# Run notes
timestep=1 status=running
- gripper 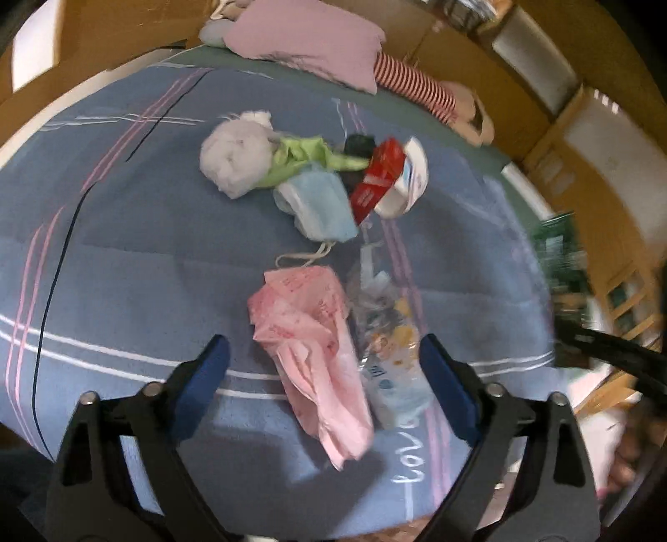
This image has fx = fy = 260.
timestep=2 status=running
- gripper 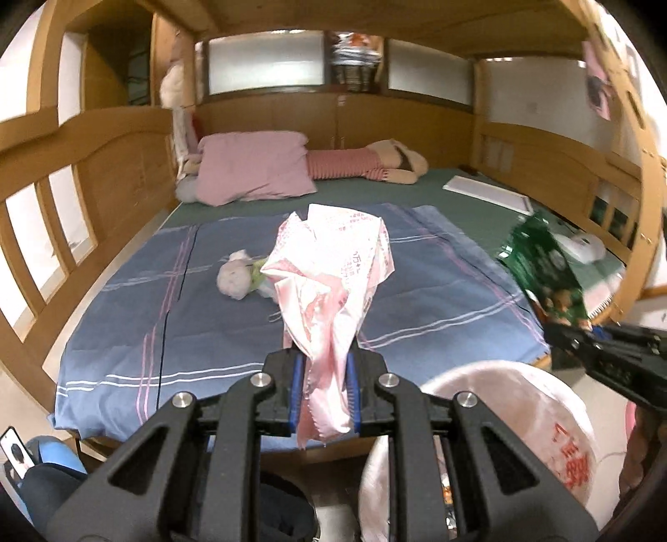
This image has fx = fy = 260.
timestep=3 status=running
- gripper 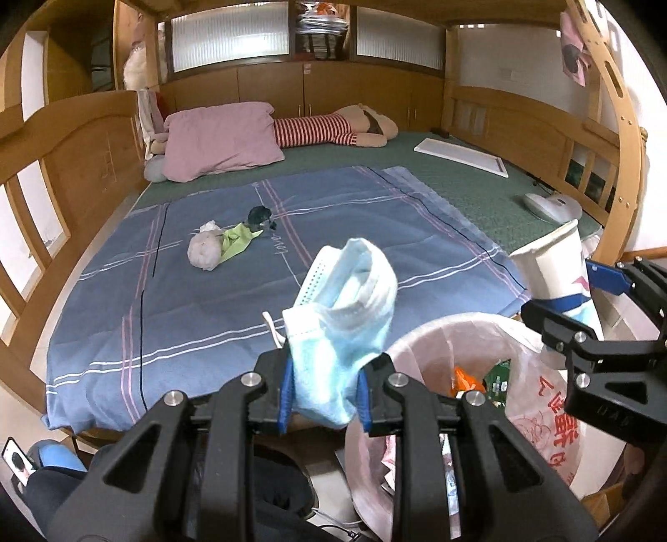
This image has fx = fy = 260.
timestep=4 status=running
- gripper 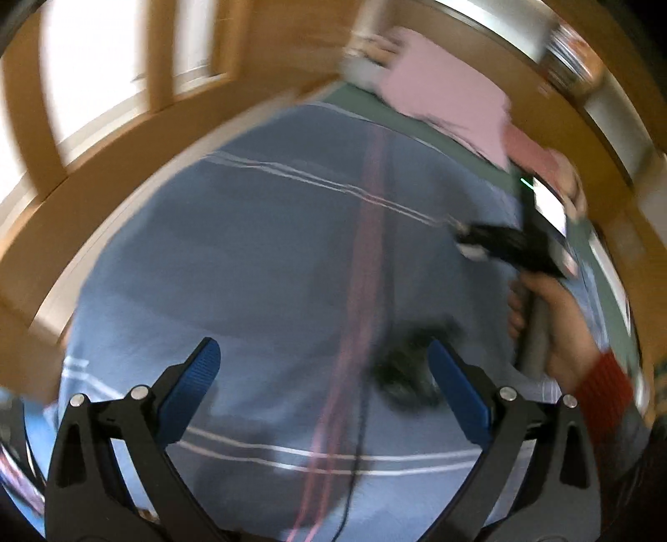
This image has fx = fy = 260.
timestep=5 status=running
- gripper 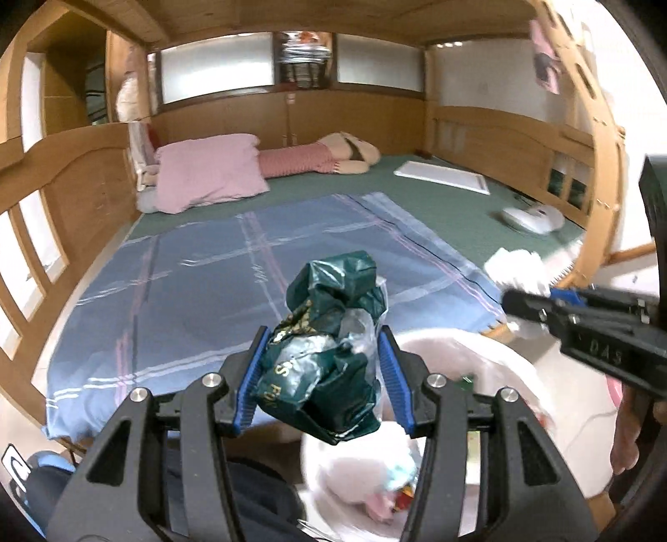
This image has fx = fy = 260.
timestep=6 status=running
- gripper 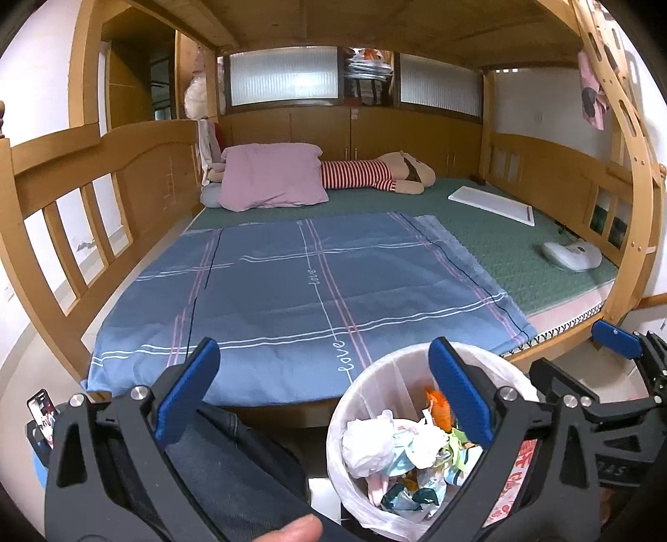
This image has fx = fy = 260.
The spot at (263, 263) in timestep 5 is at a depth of 580 millimetres.
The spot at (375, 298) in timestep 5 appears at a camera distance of 113 millimetres.
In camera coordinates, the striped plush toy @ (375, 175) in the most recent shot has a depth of 1287 millimetres.
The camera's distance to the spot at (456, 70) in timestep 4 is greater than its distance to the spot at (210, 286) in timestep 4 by 361 millimetres.
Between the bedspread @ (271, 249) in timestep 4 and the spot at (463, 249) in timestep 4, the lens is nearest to the bedspread @ (271, 249) in timestep 4.
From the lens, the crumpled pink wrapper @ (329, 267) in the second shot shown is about 108 millimetres away.
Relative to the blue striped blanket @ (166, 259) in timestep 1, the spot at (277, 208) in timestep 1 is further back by 68 millimetres.
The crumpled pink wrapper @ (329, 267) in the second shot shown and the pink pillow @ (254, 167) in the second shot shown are 988 millimetres apart.
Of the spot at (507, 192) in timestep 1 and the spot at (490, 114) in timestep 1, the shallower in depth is the spot at (507, 192) in timestep 1.
